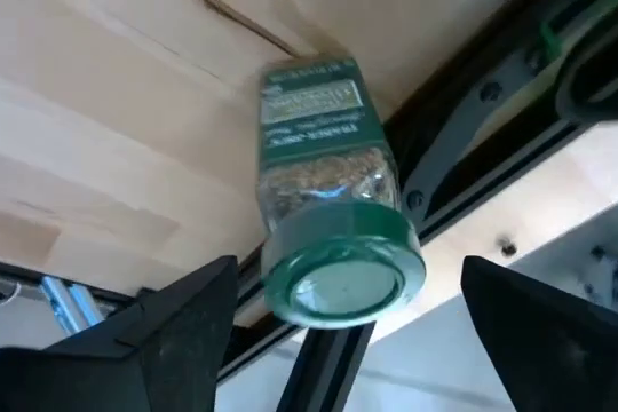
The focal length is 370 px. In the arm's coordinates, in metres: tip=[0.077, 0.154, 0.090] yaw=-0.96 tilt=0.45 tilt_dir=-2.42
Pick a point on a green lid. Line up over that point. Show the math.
Green lid: at (341, 261)
Going straight down, the gripper lands at: (352, 270)
Offset right in the image ≈ -0.005 m
Offset up in the image ≈ 0.012 m
Image right, in the arm's axes = (cos(yaw), sin(yaw)) = (cos(-0.96), sin(-0.96)) = (0.574, -0.819)
Image up, in the arm's axes = (-sin(yaw), cos(yaw)) = (0.819, 0.574)
Move = offset right × image right + offset up × image up = -0.005 × (0.574, -0.819) + 0.012 × (0.819, 0.574) = (0.007, 0.011) m
New position = tip + move = (0.077, 0.154) + (0.007, 0.011) = (0.084, 0.165) m
Distance to move = √(0.007² + 0.011²) = 0.013 m
Lined up before moving (within 0.02 m)? 0.013 < 0.02, so yes
